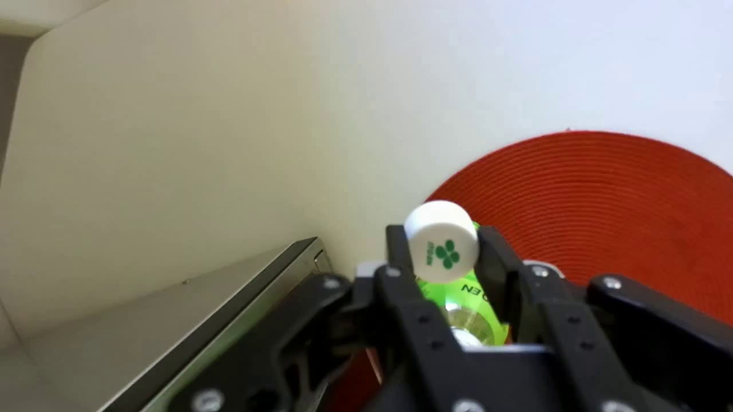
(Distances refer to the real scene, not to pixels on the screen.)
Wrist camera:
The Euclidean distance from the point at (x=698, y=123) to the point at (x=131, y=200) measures 22.6 inches.
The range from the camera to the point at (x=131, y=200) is 19.3 inches.
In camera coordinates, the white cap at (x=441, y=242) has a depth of 6.4 inches.
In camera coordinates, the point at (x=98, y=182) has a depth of 19.5 inches.
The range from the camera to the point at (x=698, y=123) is 13.9 inches.
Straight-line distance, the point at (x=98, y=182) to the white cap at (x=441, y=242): 19.0 inches.
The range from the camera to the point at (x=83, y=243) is 20.5 inches.
